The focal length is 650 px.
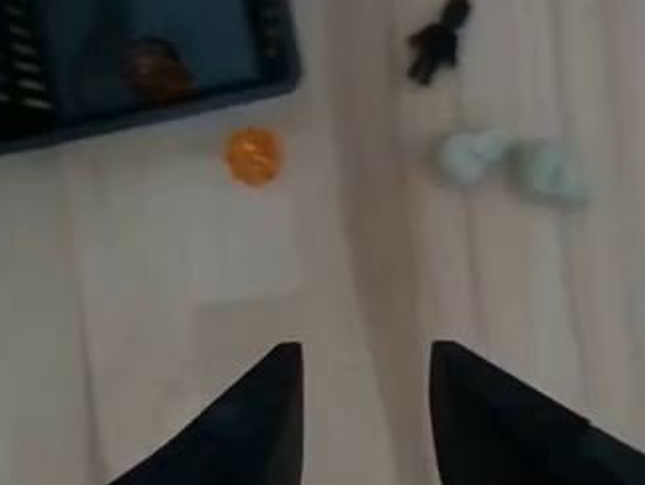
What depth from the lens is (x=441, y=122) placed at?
0.860 feet

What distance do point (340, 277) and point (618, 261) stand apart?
0.114 metres

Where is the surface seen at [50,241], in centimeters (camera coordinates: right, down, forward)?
(-11.2, 0.0, 26.3)

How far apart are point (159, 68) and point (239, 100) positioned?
5.9 cm

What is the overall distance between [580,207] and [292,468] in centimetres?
21.3

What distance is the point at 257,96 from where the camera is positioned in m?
0.209

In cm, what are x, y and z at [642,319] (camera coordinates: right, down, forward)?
(13.1, 3.2, 26.9)

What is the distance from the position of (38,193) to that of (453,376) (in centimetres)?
22.1

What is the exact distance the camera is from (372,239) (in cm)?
26.5

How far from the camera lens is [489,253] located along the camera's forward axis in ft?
0.873

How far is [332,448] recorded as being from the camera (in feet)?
0.891

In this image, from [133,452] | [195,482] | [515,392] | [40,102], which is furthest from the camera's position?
[133,452]

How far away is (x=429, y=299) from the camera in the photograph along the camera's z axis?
0.267m

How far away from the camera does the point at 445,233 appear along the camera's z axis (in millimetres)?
265

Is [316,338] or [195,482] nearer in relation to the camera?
[195,482]

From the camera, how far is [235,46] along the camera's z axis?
0.256 m

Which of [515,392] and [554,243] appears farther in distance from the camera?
[554,243]

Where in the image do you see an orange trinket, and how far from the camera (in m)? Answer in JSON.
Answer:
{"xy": [151, 66], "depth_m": 0.250}
